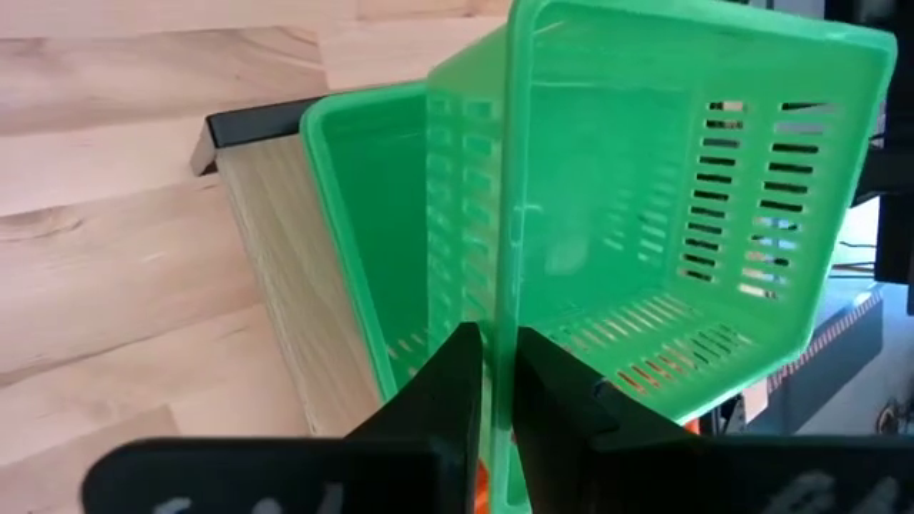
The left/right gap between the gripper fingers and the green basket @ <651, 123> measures 8 cm right.
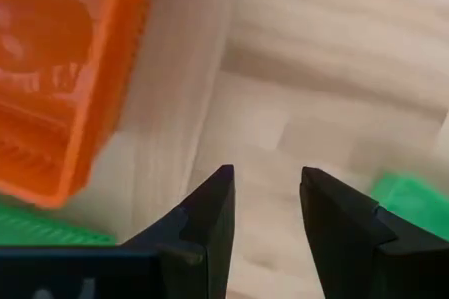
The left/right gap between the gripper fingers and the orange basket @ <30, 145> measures 13 cm left.
